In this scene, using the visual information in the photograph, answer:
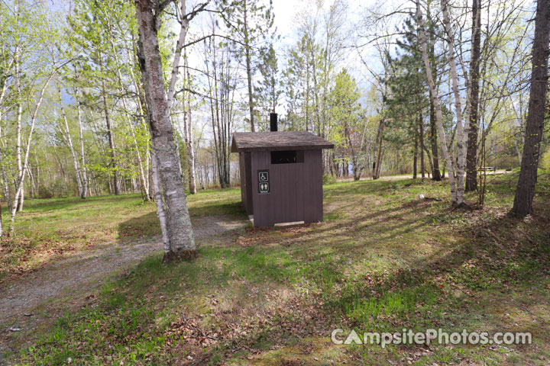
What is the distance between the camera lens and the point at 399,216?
26.6 feet

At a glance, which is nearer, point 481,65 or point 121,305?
point 121,305

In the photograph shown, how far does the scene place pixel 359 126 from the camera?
23609 mm

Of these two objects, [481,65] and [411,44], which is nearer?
[481,65]

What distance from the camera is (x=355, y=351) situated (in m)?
3.16

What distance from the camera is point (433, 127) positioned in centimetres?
1320

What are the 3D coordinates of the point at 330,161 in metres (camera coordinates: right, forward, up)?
(6.44, 26.00, 2.53)

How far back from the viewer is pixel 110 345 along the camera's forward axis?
3.27m

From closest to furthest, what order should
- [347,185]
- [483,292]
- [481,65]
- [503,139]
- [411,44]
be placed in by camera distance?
1. [483,292]
2. [503,139]
3. [481,65]
4. [411,44]
5. [347,185]

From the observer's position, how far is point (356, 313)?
3.94 m

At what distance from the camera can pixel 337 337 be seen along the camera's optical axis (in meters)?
3.46

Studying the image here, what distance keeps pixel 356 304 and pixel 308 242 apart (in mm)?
2478

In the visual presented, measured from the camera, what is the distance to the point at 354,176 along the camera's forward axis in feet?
68.9

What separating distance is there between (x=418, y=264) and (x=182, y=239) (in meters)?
5.38

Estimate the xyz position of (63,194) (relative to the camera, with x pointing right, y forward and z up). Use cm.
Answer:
(-1929, 2036, -101)

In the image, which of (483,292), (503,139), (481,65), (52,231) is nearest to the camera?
(483,292)

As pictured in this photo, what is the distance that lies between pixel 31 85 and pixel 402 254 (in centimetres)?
1370

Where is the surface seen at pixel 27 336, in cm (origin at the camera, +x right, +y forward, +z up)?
(-375, 338, -233)

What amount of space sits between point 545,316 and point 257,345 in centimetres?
461

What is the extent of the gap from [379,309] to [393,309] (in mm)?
252

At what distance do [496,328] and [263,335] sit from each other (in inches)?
140

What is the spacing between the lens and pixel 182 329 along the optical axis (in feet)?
11.5
